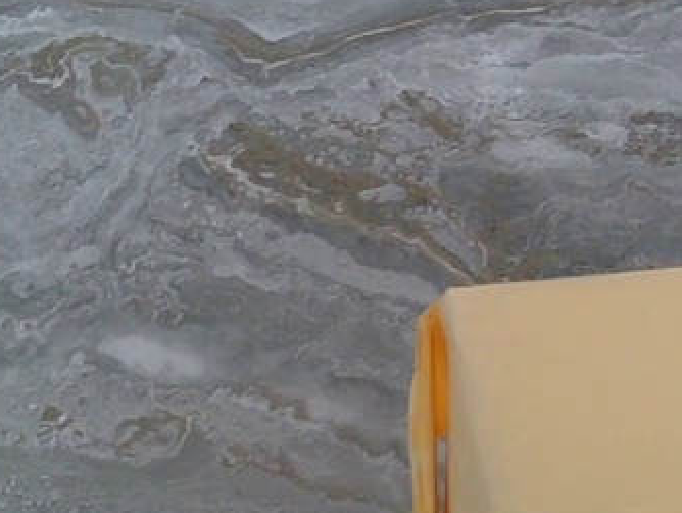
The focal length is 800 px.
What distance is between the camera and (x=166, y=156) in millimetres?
299

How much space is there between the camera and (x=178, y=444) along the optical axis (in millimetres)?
241

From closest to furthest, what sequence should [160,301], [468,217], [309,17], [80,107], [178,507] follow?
[178,507]
[160,301]
[468,217]
[80,107]
[309,17]

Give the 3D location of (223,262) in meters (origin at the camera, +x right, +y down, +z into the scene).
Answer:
(-0.038, 0.003, 0.275)

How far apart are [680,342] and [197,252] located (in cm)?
21.8

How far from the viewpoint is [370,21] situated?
33.8 centimetres

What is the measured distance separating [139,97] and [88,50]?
0.031m

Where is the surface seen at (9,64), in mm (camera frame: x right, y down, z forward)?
(-121, -69, 320)

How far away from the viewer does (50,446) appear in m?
0.240

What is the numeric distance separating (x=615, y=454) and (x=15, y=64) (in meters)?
0.305

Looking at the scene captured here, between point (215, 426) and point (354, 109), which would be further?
point (354, 109)

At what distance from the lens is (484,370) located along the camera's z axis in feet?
0.239

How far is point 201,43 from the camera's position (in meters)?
0.328

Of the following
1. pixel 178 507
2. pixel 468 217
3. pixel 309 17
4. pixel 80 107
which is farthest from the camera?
pixel 309 17

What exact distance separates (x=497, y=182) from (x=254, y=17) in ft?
0.394

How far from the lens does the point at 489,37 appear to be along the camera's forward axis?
336 mm

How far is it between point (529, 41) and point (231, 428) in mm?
201

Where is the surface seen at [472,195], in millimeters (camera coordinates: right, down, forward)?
(48, -22, 292)

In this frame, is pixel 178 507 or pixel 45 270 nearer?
pixel 178 507

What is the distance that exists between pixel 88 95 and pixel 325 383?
0.472 ft

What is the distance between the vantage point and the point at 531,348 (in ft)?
0.248

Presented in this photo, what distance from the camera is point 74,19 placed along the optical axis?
0.333 metres

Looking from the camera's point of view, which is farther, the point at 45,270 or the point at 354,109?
the point at 354,109
